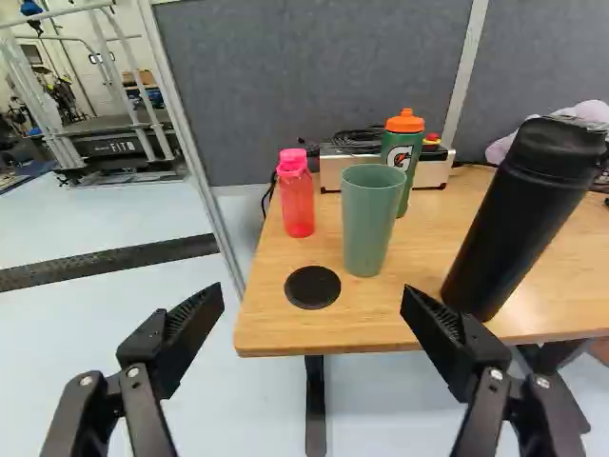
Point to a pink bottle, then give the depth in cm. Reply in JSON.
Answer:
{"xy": [296, 202], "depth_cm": 43.8}

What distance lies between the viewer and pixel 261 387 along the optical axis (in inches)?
34.22

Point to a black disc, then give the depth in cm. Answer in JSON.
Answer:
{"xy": [312, 288], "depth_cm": 36.8}

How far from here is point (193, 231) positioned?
1752 mm

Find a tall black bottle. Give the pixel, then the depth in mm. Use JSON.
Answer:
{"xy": [521, 220], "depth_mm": 213}

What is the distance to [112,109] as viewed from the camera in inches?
205.83

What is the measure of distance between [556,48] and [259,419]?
1476 millimetres

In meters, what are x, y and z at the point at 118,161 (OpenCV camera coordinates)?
(-2.239, -0.879, 2.579)

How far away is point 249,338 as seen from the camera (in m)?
0.309

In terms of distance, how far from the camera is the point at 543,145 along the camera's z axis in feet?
0.612

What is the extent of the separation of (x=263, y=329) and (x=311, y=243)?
20.4cm

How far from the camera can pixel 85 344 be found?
3.440 ft

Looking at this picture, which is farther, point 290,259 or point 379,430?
point 379,430

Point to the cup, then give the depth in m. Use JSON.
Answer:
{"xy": [372, 223], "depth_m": 0.315}

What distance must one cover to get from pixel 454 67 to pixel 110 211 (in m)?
2.737

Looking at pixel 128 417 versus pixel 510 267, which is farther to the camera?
pixel 510 267

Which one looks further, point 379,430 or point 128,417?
point 379,430

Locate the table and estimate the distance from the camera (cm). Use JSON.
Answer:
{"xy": [270, 327], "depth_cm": 32.0}

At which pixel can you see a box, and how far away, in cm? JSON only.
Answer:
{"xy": [435, 172], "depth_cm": 60.0}

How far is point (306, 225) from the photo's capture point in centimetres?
47.3

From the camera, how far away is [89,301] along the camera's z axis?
1256mm

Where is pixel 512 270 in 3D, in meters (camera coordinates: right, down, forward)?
(0.220, 0.037, 0.247)

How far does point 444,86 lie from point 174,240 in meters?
1.800
